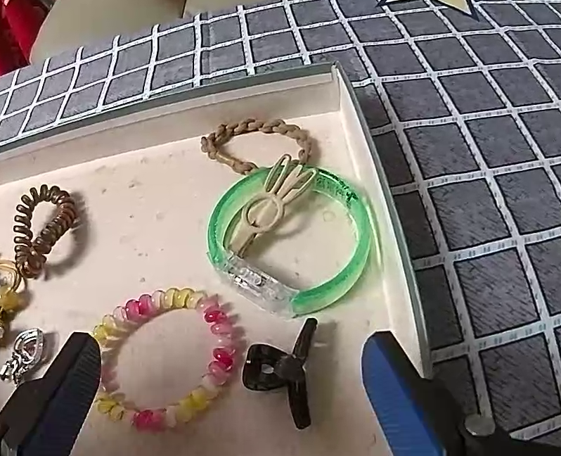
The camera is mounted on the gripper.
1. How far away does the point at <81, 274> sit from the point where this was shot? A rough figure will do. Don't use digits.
Twenty-one centimetres.
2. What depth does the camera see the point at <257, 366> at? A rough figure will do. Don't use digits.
Sixteen centimetres.
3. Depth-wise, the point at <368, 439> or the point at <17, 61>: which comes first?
The point at <368, 439>.
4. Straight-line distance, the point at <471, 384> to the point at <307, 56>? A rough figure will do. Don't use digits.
Twenty-three centimetres.
